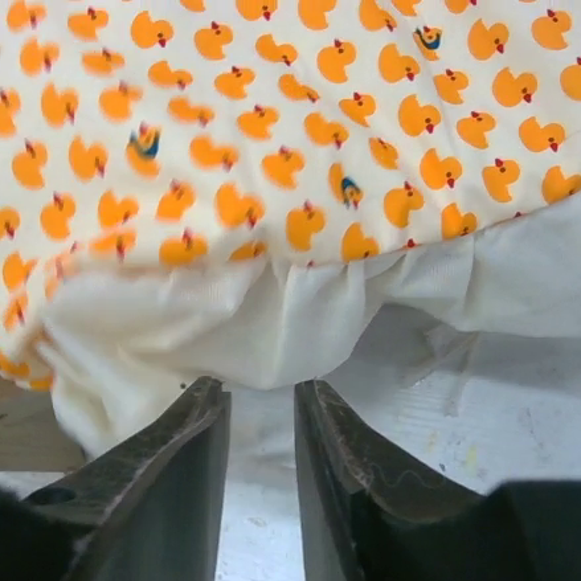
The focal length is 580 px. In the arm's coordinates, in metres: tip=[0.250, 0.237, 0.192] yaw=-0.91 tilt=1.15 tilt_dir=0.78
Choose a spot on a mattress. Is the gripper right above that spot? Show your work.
Mattress: at (245, 168)
Going straight down, the gripper lands at: (351, 433)
Error right in the image ≈ -0.013 m
Error up in the image ≈ 0.081 m
Image right, in the arm's axes = (cos(yaw), sin(yaw)) = (cos(-0.91), sin(-0.91)) = (0.614, -0.790)
Image up, in the arm's axes = (-sin(yaw), cos(yaw)) = (0.790, 0.614)
Move = error right · image right + error up · image up = -0.013 · (0.614, -0.790) + 0.081 · (0.790, 0.614) = (0.056, 0.060) m
Target = tip + move = (0.250, 0.237) + (0.056, 0.060) = (0.306, 0.297) m
Distance to move = √(0.056² + 0.060²) = 0.082 m
Lined up (within 0.02 m)? 0.082 ≥ 0.02, so no
